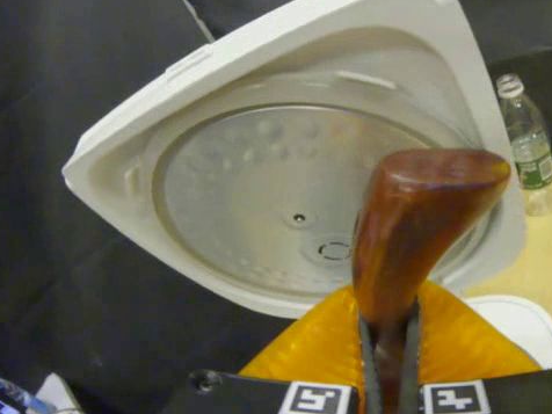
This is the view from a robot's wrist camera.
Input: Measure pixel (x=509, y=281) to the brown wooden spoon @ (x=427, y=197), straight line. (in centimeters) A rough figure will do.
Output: Around 42 centimeters, point to point.
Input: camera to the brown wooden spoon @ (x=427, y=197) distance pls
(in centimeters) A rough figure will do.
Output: Approximately 7 centimeters.
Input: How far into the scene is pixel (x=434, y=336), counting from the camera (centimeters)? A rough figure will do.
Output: 10 centimeters or so.
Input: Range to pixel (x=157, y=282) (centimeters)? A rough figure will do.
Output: I'd estimate 75 centimeters.
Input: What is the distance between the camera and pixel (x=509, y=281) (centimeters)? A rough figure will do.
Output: Depth: 40 centimeters.
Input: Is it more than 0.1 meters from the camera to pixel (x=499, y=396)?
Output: No.
